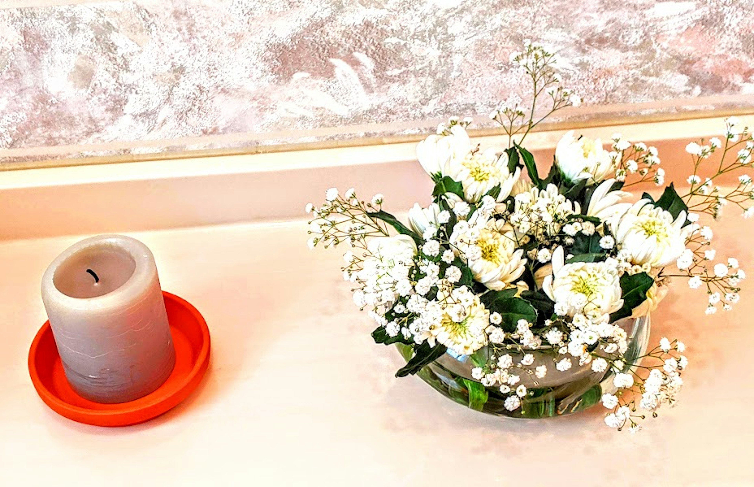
[request] How far is the candle rim from me, looking through this camera?
(A) 103.3 centimetres (B) 40.6 centimetres (C) 164.8 centimetres (D) 64.8 centimetres
[reply] D
[request] How far is the red saucer from where the picture was taken?
(A) 33.6 centimetres (B) 278.8 centimetres (C) 137.7 centimetres (D) 68.0 centimetres
[reply] D
[request] Measure the candle rim at column 115, row 294 to the spot at pixel column 439, row 307, straight line.
(A) 9.7 centimetres (B) 17.9 centimetres
[reply] B
[request] How much distance separates the camera from the glass bowl vase?
(A) 209.3 centimetres (B) 37.4 centimetres (C) 117.9 centimetres (D) 66.4 centimetres
[reply] D
